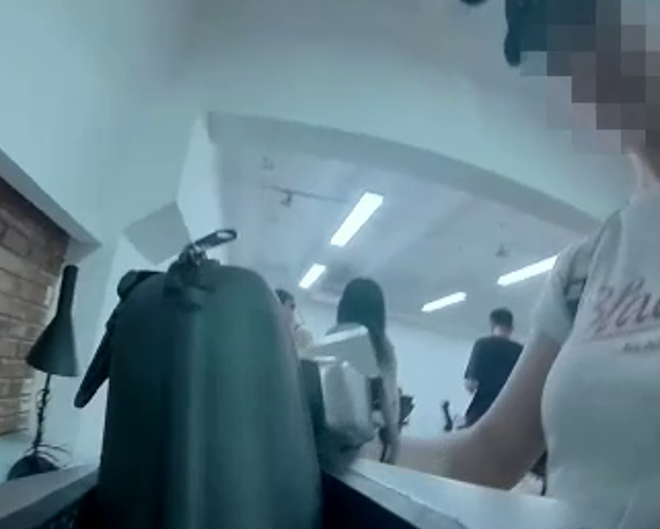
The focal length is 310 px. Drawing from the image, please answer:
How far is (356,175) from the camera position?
2655 mm

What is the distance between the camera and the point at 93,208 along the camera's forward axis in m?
0.762

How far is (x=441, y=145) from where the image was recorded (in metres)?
1.395

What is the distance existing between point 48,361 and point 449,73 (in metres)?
2.016

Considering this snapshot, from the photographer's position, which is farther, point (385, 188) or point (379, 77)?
point (385, 188)

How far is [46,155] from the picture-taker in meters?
0.512

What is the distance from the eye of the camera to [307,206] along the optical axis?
3.081 metres

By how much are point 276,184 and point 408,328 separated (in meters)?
2.735

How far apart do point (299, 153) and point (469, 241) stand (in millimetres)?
2670

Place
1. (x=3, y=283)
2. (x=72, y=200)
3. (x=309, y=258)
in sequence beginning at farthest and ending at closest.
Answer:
(x=309, y=258) → (x=72, y=200) → (x=3, y=283)

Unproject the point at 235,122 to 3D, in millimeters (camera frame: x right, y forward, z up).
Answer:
(-379, 1279, 633)

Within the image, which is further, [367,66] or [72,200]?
[367,66]

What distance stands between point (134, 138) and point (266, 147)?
61.9 centimetres

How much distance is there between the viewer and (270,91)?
1293 mm

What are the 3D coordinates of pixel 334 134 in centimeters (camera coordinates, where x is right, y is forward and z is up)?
(3.5, 134.3, 55.4)

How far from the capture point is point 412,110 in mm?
1416

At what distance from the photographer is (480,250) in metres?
3.690
